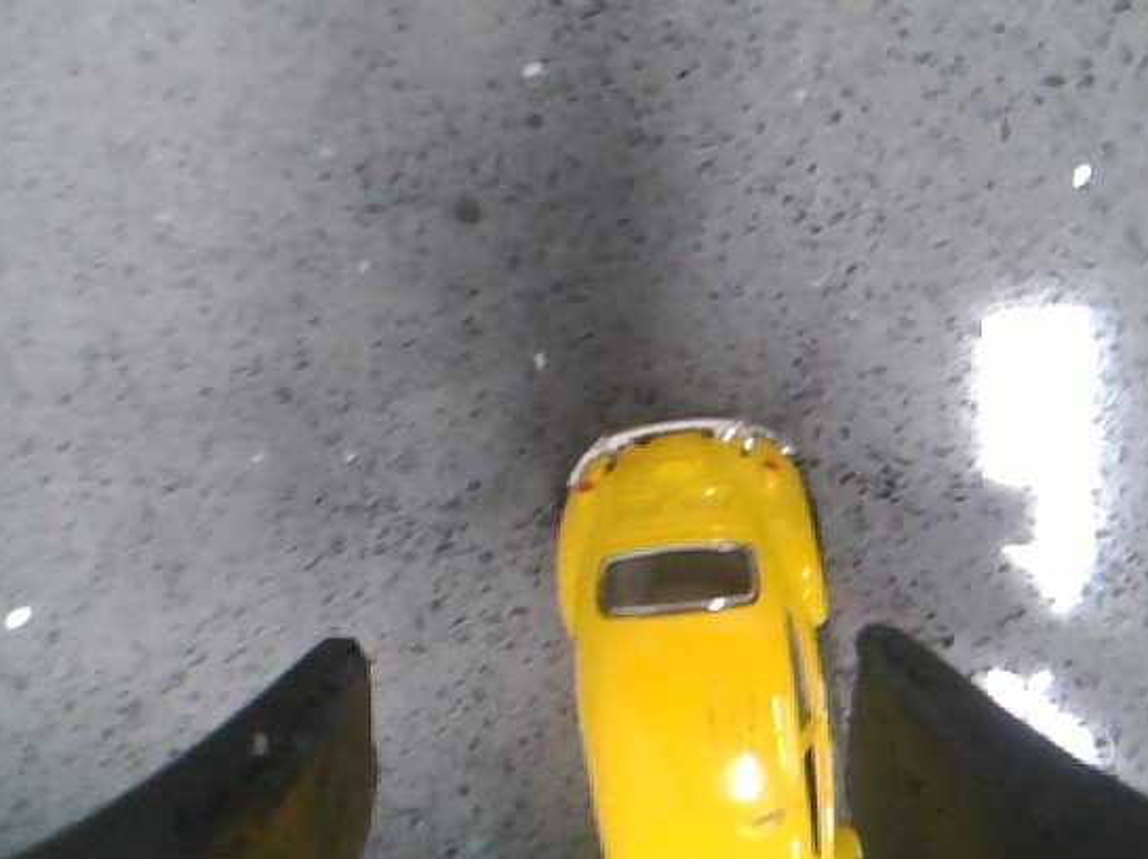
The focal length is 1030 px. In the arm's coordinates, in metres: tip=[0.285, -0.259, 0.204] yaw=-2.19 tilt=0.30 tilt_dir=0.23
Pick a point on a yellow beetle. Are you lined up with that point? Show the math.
Yellow beetle: pixel (691, 577)
Going straight down, the gripper lands at: (661, 632)
Offset right in the image ≈ 0.004 m
Offset up in the image ≈ 0.008 m
Image right, in the arm's axes = (cos(yaw), sin(yaw)) = (cos(-2.19), sin(-2.19)) = (-0.580, -0.814)
Image up, in the arm's axes = (-sin(yaw), cos(yaw)) = (0.814, -0.580)
Move = offset right · image right + offset up · image up = 0.004 · (-0.580, -0.814) + 0.008 · (0.814, -0.580) = (0.004, -0.008) m
Target = tip + move = (0.285, -0.259) + (0.004, -0.008) = (0.289, -0.267) m
Distance to move = √(0.004² + (-0.008)²) = 0.009 m
Lined up (within 0.02 m)? 0.009 < 0.02, so yes
